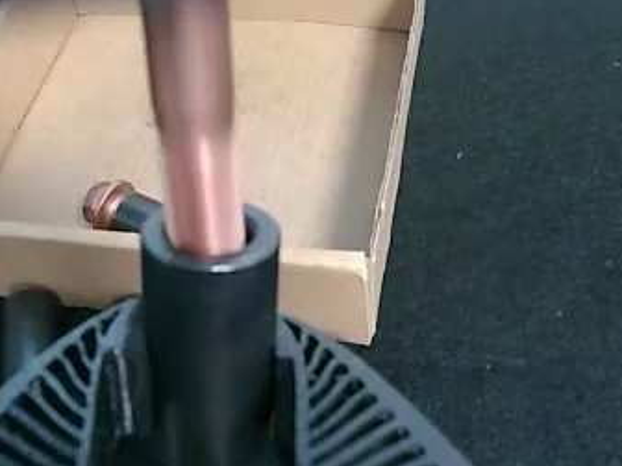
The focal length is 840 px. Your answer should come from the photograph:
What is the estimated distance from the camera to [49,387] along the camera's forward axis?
108 mm

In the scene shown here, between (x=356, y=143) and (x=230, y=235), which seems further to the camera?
(x=356, y=143)

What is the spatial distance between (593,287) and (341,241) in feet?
0.250

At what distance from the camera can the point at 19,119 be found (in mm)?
318

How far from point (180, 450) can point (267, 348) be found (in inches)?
0.81

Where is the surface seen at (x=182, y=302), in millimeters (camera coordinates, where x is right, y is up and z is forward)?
(-17, -9, 110)

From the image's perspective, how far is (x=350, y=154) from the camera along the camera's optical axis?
295mm

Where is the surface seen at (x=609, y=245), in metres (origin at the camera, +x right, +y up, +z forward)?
(0.092, -0.003, 0.272)

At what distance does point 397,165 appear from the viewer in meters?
0.278

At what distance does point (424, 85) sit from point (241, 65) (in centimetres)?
7.1

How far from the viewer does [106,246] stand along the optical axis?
0.799 feet

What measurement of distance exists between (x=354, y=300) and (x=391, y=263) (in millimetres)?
34

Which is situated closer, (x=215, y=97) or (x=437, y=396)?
(x=215, y=97)

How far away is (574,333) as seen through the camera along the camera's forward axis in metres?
0.256

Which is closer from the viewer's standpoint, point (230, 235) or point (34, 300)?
point (230, 235)

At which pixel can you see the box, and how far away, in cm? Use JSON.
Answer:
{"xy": [354, 269], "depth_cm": 23.6}

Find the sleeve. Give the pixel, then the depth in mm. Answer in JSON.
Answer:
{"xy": [208, 285], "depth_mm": 108}

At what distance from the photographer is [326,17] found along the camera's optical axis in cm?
33.6

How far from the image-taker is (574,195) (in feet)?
0.932
